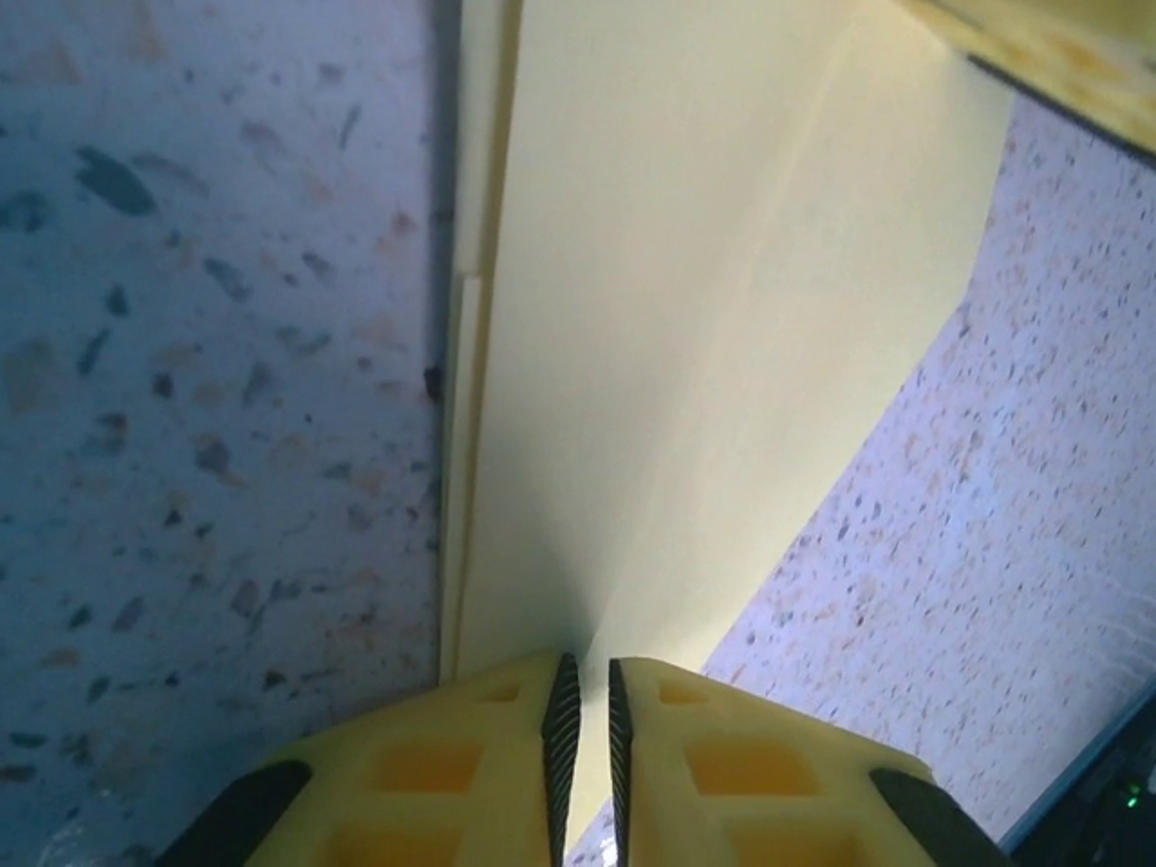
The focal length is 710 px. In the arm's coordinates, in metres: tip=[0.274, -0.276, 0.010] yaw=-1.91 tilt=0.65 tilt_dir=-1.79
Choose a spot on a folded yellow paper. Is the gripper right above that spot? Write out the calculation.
Folded yellow paper: at (687, 326)
Spot straight below the gripper: (574, 678)
Offset right in the image ≈ 0.017 m
Offset up in the image ≈ 0.046 m
Image right, in the arm's axes = (cos(yaw), sin(yaw)) = (cos(-1.91), sin(-1.91)) = (-0.333, -0.943)
Image up, in the arm's axes = (-sin(yaw), cos(yaw)) = (0.943, -0.333)
Move = offset right × image right + offset up × image up = 0.017 × (-0.333, -0.943) + 0.046 × (0.943, -0.333) = (0.038, -0.031) m
Goal = tip + move = (0.274, -0.276) + (0.038, -0.031) = (0.312, -0.307) m
Distance to move = √(0.038² + (-0.031)²) = 0.049 m
Lined up (within 0.02 m)? 0.049 ≥ 0.02, so no
